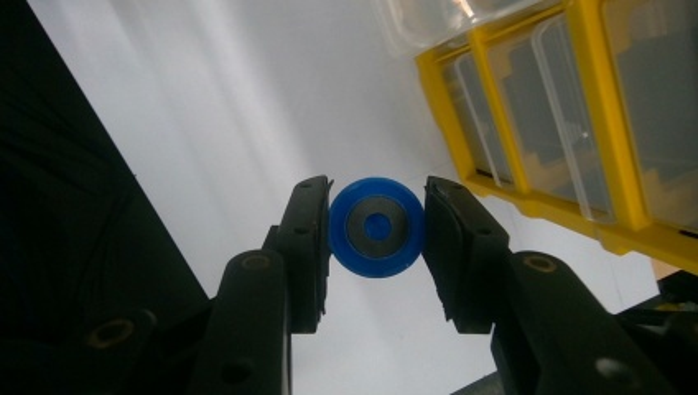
The distance from the camera to the spot at (236, 185) is 367 millimeters.
The distance from the camera to the spot at (232, 41) is 338 millimeters.
The distance from the camera to the spot at (282, 96) is 354 millimeters.
